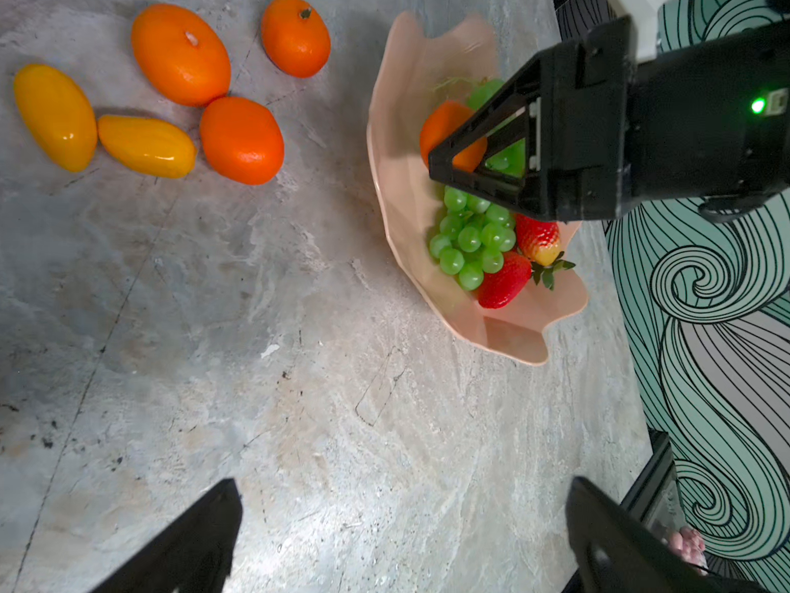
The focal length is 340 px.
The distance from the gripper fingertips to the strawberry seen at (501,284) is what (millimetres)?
197 millimetres
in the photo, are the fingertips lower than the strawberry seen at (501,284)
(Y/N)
Y
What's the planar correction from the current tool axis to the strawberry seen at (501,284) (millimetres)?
right by 76 millimetres, down by 25 millimetres
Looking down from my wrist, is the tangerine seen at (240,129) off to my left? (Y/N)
Y
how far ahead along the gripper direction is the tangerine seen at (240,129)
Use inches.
5.3 inches
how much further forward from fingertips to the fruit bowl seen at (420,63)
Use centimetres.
22.7 centimetres
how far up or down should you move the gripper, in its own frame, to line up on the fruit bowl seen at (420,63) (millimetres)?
up by 117 millimetres
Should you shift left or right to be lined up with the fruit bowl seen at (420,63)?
right
